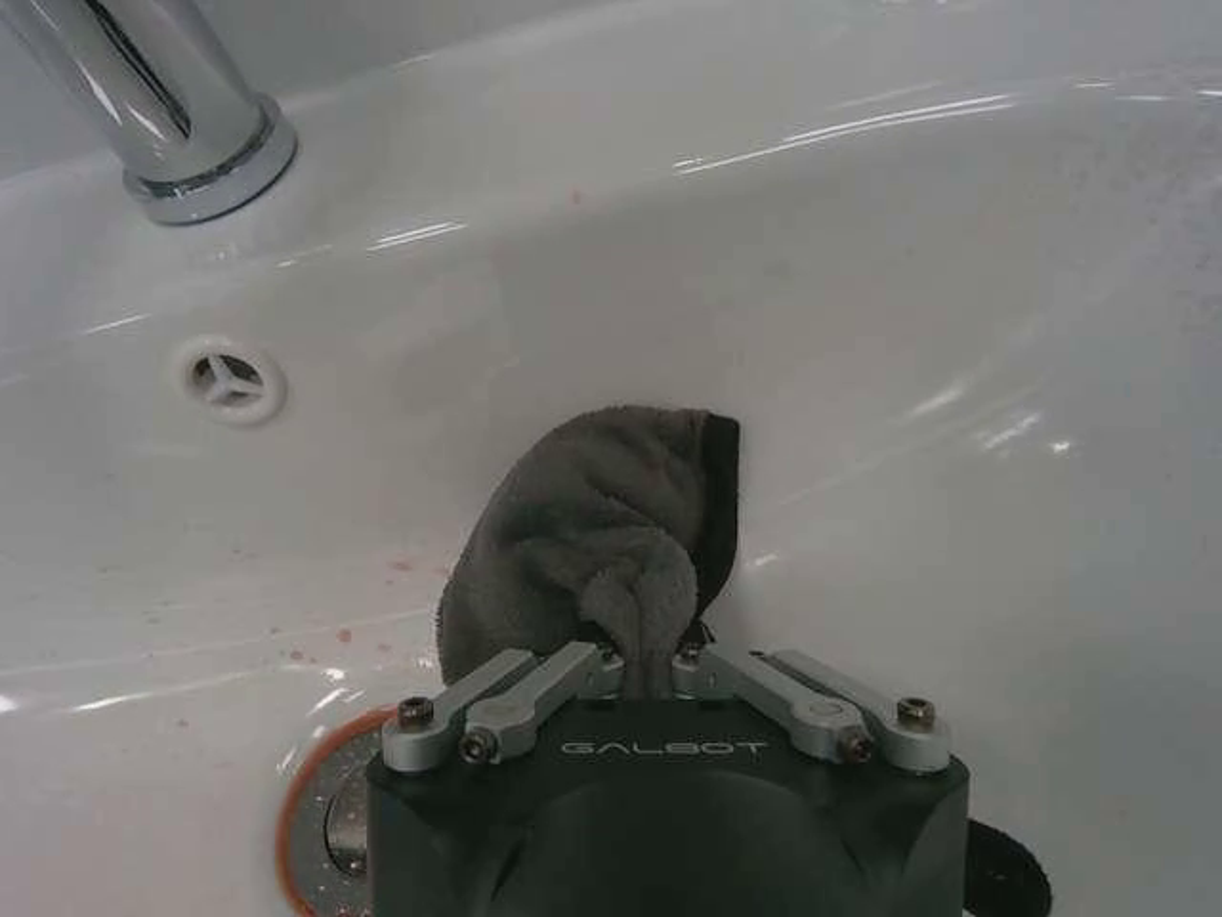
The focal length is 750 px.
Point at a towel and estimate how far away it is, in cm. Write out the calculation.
Location: (583, 533)
Endpoints: (470, 538), (733, 559)
Span in the image = sqrt((733 - 470)^2 + (559 - 538)^2) = 264 px
Real span: about 7.6 cm
Depth = focal length * real span / span in the image = 750 * 7.6 / 264 = 21.6 cm
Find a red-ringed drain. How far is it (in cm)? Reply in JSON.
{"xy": [314, 810], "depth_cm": 22.6}
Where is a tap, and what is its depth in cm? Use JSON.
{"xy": [161, 106], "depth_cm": 19.0}
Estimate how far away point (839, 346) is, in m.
0.194
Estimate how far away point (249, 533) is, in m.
0.227
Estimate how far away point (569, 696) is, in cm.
14.2
